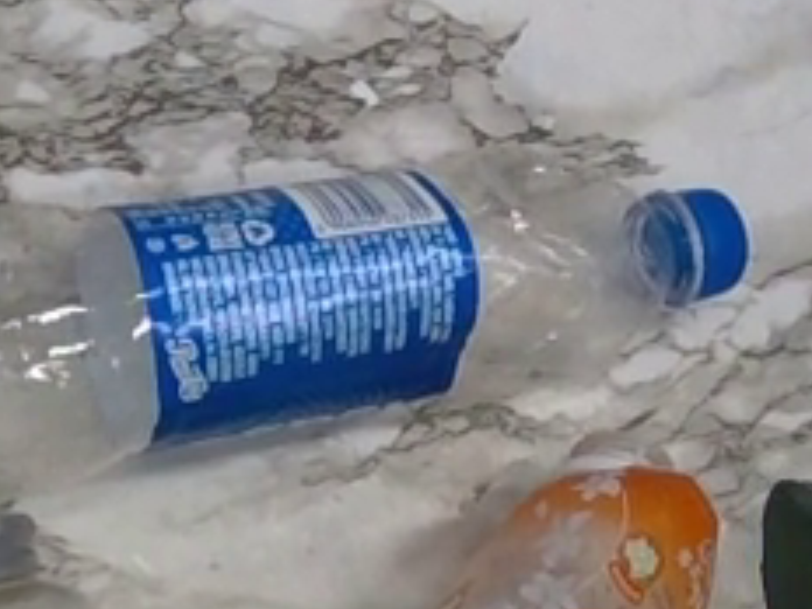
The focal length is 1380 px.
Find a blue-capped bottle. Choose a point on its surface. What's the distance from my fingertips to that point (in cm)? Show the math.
Where the fingertips would meet: at (351, 513), depth ≈ 14.9 cm
Blue-capped bottle: at (1, 348), depth ≈ 30.3 cm
Forward = object depth − fingertip depth = 30.3 − 14.9 = 15.4 cm
Right of the fingertips ≈ -8.4 cm
Down from the fingertips ≈ -1.7 cm
Distance = √(forward² + right² + down²) = √(15.4² + (-8.4)² + (-1.7)²) = 17.6 cm
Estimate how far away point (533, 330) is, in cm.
34.3
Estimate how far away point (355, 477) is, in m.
0.349
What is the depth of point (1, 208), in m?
0.324
